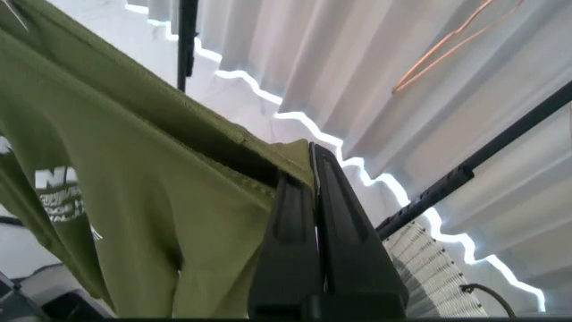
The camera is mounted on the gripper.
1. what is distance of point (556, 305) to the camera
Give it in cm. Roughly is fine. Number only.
125
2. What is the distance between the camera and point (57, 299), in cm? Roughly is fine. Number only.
61
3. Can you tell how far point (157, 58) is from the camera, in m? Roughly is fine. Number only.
1.50
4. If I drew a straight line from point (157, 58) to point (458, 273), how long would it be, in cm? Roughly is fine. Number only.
158
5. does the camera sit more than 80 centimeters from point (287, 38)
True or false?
true
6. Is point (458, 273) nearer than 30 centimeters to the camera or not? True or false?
false
